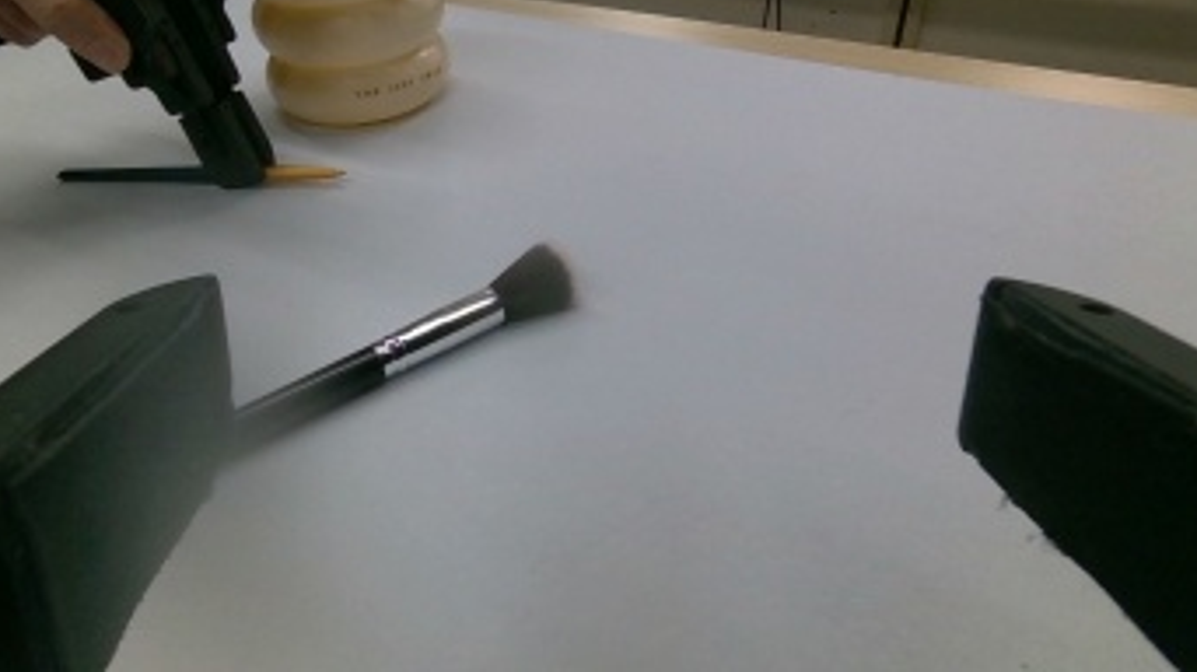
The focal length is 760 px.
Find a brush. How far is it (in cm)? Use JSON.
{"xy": [530, 292], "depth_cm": 26.4}
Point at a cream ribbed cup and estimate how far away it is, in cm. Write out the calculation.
Position in the image: (351, 5)
Endpoints: (252, 24), (444, 2)
Apparent size = sqrt((444 - 252)^2 + (24 - 2)^2) = 193 px
Real size ≈ 9.8 cm
Depth = focal length * real size / apparent size = 760 * 9.8 / 193 = 38.6 cm
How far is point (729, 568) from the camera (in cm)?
18.5
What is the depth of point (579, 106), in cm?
41.1
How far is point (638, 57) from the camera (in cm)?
46.7
